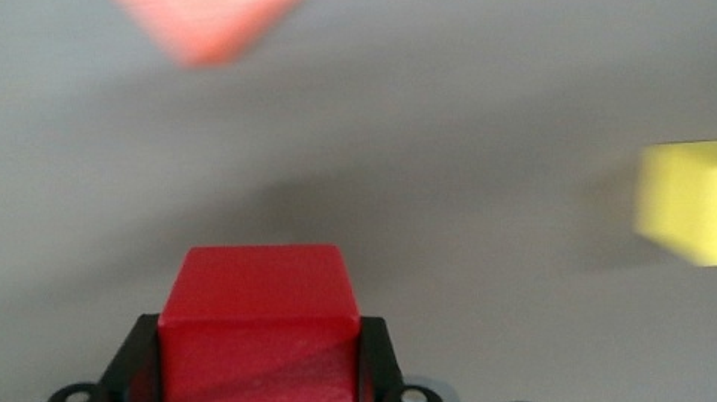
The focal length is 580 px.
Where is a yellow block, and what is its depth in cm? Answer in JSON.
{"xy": [704, 189], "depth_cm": 28.5}
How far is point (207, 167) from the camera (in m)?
0.288
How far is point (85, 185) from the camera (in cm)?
28.4
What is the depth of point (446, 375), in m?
0.322
